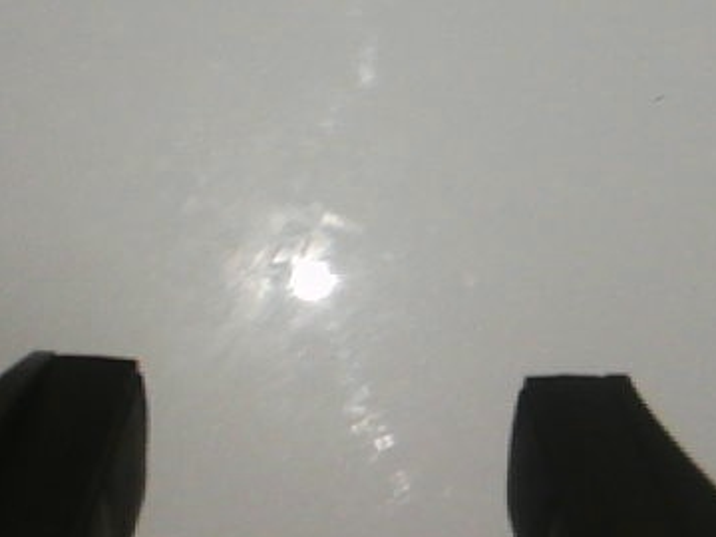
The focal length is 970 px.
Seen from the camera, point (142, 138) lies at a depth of 53.9 centimeters.
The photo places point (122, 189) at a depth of 52.3 centimeters.
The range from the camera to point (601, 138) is 54.9 centimeters.
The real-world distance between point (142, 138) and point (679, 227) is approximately 29.6 centimeters.
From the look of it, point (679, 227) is 52.2 centimeters from the camera.
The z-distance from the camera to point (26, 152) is 53.2 centimeters.
